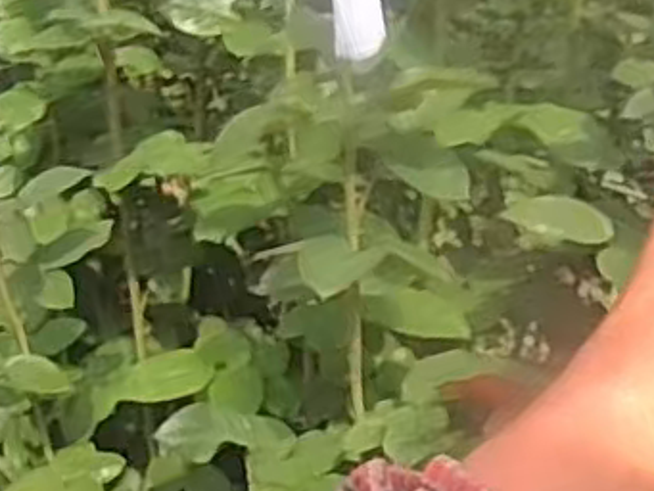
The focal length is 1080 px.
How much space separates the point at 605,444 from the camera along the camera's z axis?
0.28 m

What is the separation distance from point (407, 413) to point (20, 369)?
24.3cm

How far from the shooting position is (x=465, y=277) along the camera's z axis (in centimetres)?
74.9

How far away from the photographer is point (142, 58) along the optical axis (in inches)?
29.55

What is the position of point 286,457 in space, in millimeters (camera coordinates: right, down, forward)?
(-21, 104, 530)

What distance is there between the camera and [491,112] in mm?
672

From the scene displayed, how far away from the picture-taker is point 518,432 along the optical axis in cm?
28.9

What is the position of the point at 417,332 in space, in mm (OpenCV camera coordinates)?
(45, 45, 569)

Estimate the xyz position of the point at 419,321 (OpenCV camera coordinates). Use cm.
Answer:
(4.6, 3.9, 57.3)

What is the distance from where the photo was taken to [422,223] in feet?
2.38

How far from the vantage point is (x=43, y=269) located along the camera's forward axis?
634mm

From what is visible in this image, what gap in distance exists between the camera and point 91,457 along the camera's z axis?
68.7 centimetres

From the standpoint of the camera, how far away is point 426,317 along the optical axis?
57.5 centimetres
